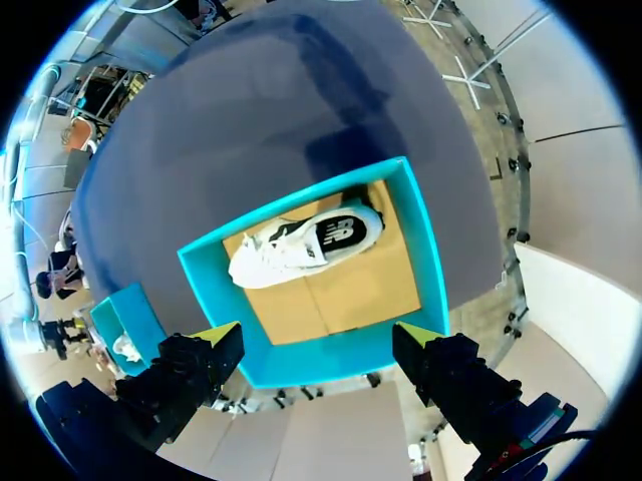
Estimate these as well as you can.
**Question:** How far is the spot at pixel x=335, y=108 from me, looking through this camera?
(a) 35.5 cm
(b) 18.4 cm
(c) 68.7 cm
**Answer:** a

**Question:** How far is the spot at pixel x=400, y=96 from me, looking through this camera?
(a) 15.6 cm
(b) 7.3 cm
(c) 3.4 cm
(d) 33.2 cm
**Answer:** d

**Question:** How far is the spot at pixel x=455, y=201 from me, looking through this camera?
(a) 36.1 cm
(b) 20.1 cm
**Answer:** a

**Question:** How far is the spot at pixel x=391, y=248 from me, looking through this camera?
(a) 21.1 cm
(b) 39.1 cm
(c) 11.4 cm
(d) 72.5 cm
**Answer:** b

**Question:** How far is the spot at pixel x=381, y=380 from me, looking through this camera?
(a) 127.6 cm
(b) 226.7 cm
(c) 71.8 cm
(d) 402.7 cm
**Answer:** a

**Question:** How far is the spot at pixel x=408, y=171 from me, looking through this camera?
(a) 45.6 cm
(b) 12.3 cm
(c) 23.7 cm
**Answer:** c

